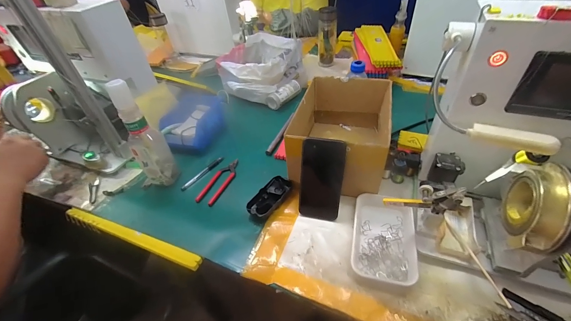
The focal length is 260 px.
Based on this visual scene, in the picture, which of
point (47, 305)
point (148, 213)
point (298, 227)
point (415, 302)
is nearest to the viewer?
point (415, 302)

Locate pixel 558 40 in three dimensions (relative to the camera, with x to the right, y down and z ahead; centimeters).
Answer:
(32.4, -14.2, 30.7)

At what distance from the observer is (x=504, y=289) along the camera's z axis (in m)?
0.397

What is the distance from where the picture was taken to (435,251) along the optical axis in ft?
1.424

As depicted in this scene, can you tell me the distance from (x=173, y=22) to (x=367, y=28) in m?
0.874

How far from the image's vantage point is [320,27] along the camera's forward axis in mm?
987

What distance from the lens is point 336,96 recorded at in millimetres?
700

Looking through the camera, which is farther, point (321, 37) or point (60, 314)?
point (321, 37)

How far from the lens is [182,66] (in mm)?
1268

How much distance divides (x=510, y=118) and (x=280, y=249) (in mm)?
421

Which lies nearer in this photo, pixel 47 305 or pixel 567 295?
pixel 567 295

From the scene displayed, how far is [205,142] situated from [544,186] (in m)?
0.679

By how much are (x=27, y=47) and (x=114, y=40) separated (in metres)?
0.335

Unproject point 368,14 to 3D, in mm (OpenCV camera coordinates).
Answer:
(720, -1272, 2298)

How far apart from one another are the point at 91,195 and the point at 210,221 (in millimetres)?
330

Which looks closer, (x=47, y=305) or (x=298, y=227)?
(x=298, y=227)

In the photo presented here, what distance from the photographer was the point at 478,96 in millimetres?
379

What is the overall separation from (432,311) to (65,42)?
3.079ft

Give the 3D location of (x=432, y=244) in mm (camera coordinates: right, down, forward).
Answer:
(252, 145, 443)

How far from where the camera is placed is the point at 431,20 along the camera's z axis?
2.613 feet

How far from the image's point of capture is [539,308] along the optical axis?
14.76 inches

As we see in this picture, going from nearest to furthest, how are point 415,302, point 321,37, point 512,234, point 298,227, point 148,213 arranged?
point 512,234
point 415,302
point 298,227
point 148,213
point 321,37

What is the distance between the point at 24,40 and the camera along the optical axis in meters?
0.712
